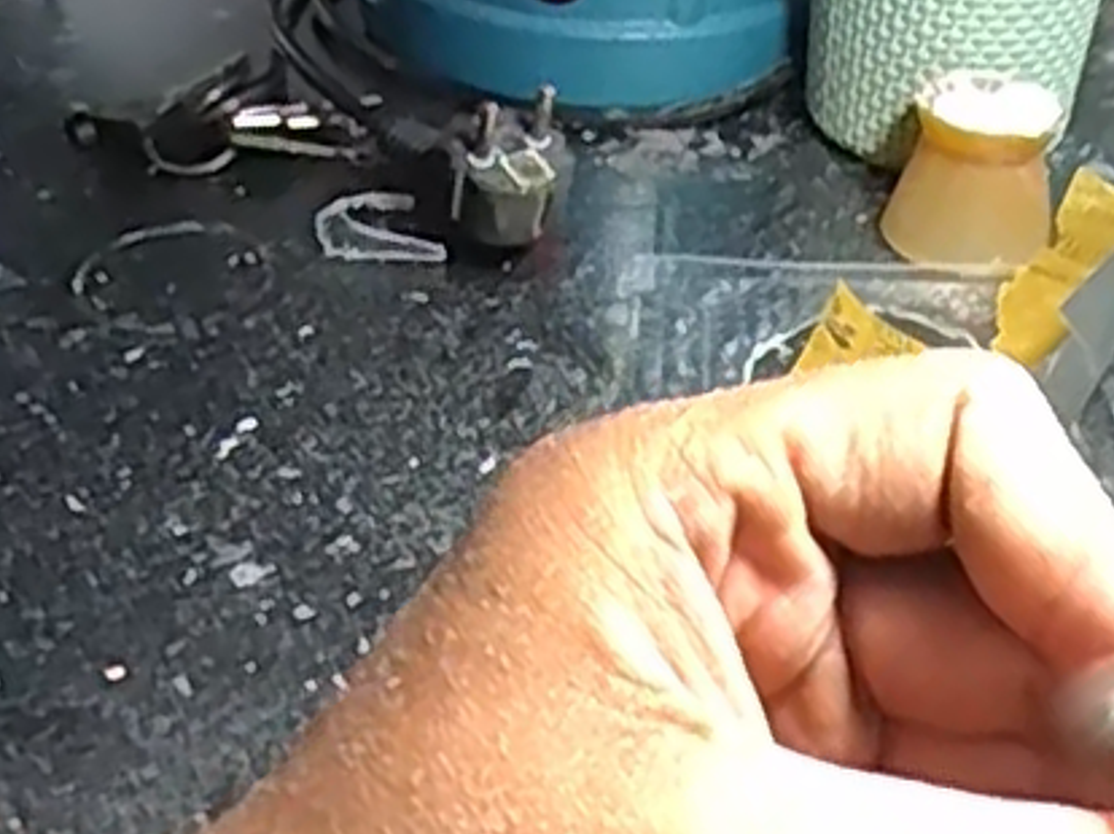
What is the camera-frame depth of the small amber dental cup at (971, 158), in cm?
45.3
